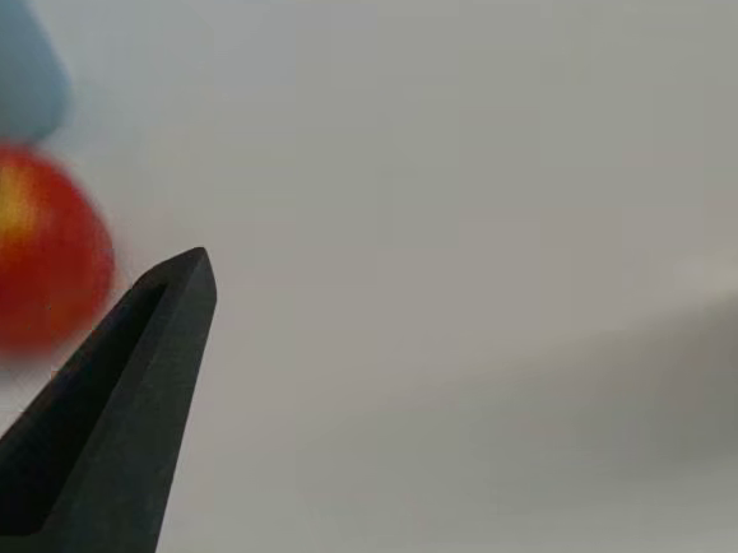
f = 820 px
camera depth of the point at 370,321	341 mm
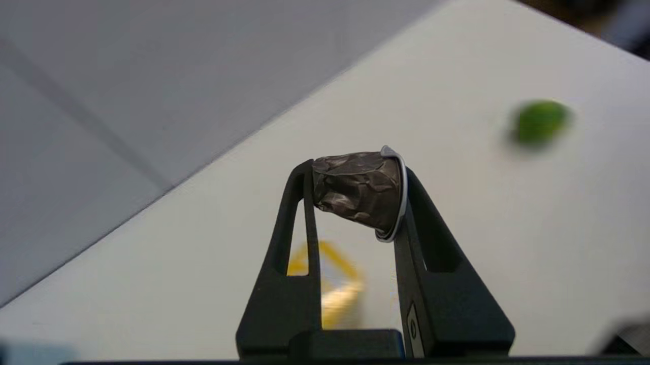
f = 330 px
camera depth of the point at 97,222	530 mm
